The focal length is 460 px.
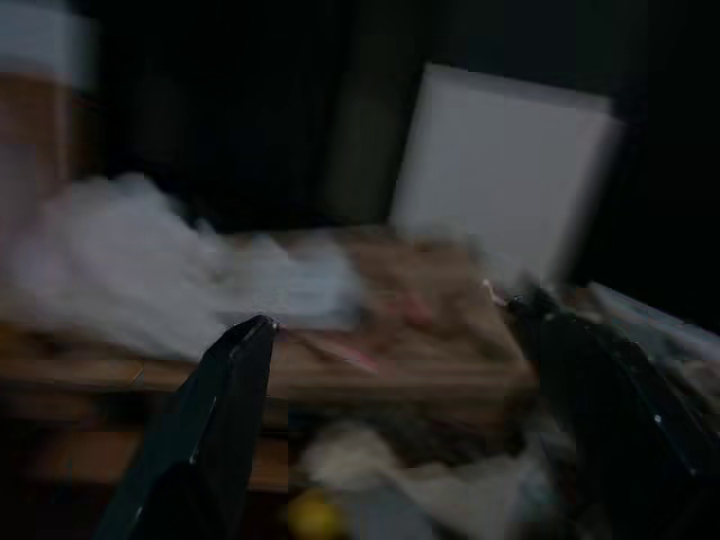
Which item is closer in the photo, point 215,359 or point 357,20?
point 215,359

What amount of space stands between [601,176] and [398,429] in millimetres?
749

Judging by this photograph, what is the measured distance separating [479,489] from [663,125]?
82.7cm

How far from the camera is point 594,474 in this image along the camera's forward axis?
84 millimetres

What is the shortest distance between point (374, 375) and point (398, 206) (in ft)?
2.151

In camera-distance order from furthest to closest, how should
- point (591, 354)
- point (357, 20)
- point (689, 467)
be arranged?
point (357, 20) → point (591, 354) → point (689, 467)

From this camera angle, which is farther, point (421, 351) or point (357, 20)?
point (357, 20)

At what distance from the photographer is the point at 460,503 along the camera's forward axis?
303 millimetres

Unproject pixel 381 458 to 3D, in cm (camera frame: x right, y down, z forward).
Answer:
(1.0, 13.3, 31.9)

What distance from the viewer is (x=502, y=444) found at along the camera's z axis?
0.323m

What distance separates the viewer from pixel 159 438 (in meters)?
0.068

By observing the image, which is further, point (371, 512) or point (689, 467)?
point (371, 512)

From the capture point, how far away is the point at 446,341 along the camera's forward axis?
0.366 metres

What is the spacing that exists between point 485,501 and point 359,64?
2.477 feet

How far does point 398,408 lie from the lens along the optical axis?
1.024 ft

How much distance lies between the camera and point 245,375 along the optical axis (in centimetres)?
8.9

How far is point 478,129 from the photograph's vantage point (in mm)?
871

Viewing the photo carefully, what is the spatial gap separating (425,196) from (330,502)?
0.703m

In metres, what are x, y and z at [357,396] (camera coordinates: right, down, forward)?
(-0.007, 0.086, 0.304)

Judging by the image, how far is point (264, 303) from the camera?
1.203 ft

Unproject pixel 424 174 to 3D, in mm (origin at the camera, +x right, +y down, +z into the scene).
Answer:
(112, -181, 905)

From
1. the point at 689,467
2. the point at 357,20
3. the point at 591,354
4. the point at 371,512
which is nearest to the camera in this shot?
the point at 689,467

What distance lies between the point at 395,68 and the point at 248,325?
2.740 ft
